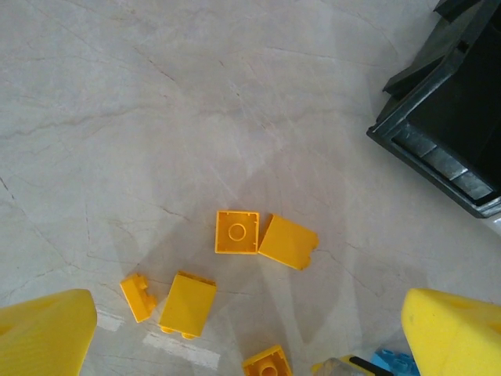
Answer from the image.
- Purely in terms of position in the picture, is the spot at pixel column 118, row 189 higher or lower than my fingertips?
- Higher.
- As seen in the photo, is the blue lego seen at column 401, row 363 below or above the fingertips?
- Below.
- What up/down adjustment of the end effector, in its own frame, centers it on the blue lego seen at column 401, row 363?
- Down: 15.5 cm.
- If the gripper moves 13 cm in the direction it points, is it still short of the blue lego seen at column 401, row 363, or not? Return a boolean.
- False
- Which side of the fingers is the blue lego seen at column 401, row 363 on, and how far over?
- Right: 12.1 cm.
